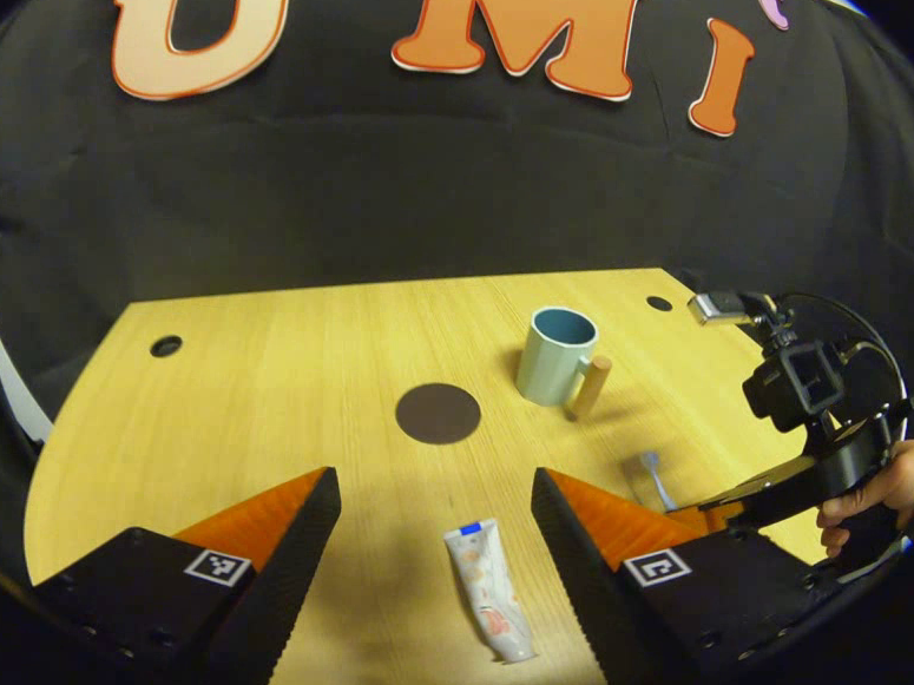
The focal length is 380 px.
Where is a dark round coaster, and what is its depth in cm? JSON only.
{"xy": [439, 413], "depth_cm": 39.8}
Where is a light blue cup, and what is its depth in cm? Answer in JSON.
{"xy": [559, 360], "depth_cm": 37.3}
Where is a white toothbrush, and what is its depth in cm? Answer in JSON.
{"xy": [649, 458], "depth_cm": 33.5}
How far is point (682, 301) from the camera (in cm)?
63.0
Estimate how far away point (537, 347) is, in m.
0.38
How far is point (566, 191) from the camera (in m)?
0.55
